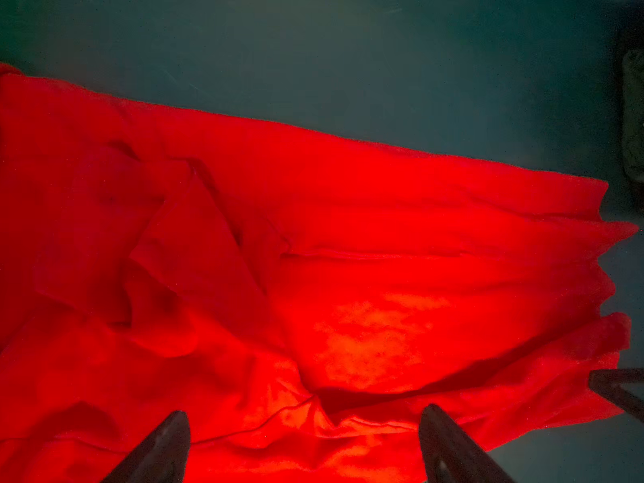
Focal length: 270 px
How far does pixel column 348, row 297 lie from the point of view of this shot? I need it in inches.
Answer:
8.6 inches
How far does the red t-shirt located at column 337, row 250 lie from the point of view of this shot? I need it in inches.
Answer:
8.6 inches
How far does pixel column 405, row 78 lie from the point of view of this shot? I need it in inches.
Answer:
10.5 inches
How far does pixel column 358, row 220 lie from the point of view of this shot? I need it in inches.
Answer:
9.0 inches
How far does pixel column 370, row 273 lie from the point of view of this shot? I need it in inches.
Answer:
9.0 inches
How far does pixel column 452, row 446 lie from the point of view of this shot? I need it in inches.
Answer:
2.9 inches
